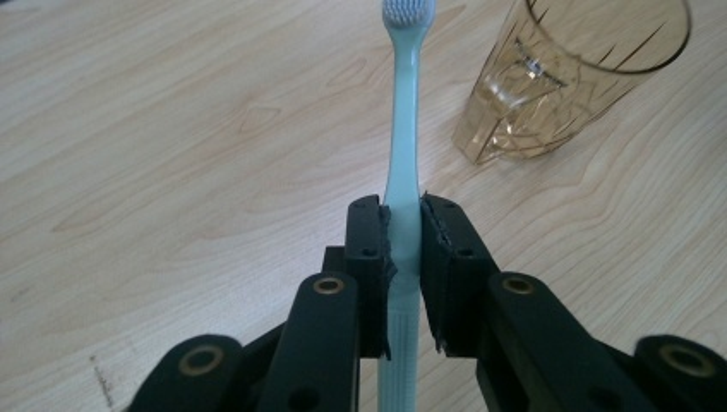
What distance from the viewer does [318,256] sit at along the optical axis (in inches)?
8.97

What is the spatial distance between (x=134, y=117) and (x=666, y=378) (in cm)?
29.3

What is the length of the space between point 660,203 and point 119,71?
0.388 m

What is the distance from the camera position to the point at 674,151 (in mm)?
265

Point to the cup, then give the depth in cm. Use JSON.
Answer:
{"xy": [566, 78], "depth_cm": 16.9}

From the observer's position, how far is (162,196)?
235 millimetres

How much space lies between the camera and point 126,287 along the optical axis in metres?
0.216

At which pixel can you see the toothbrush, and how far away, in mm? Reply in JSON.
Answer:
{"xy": [403, 146], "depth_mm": 93}

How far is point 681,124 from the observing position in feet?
0.893

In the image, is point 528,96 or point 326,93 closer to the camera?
point 528,96

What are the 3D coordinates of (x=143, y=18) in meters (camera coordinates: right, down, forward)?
(-0.166, -0.141, 0.277)

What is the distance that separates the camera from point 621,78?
0.525 ft

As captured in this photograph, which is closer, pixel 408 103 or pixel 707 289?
pixel 408 103

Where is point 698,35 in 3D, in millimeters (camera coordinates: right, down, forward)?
(269, -137, 298)

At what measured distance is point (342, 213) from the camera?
9.35 inches

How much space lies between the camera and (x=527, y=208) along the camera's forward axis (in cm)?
24.6

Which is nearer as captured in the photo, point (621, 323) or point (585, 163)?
point (621, 323)

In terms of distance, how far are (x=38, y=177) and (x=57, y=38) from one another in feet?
0.360

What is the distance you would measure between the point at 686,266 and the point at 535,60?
0.182 meters
